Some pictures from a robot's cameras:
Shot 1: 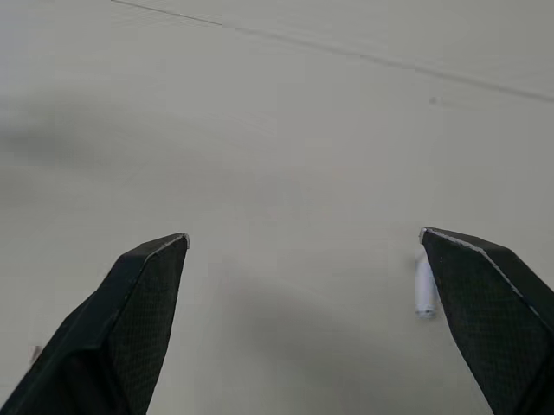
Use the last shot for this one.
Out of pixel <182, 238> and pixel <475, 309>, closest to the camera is pixel <475, 309>.
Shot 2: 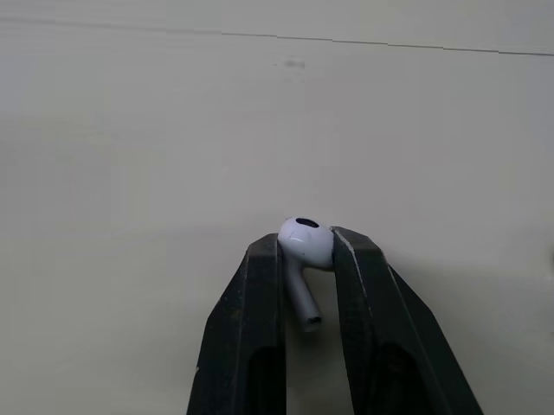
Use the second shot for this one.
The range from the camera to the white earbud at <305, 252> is 9.0 centimeters.
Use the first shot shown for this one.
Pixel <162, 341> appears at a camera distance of 7.7 centimeters.
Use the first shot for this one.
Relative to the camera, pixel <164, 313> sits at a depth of 8.0 centimeters.
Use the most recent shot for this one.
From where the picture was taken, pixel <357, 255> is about 7.5 centimeters away.
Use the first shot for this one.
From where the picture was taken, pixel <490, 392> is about 7.0 centimeters away.
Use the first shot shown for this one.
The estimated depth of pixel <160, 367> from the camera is 7.6 centimeters.
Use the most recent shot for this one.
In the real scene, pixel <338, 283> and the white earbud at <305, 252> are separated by 1.2 centimeters, point to point.
